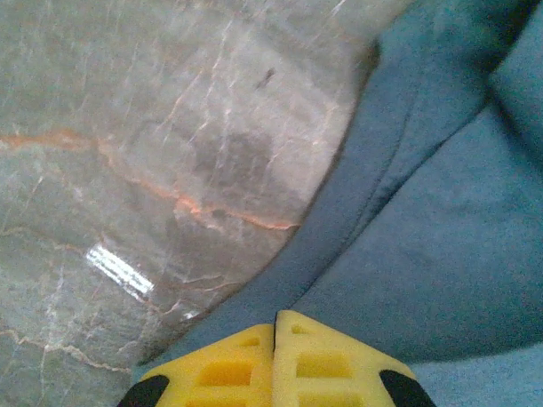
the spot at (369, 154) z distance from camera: 13.7 centimeters
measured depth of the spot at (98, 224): 13.0 centimeters
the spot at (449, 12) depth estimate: 13.4 centimeters
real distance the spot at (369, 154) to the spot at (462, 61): 5.2 centimeters
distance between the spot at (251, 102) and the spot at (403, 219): 7.7 centimeters
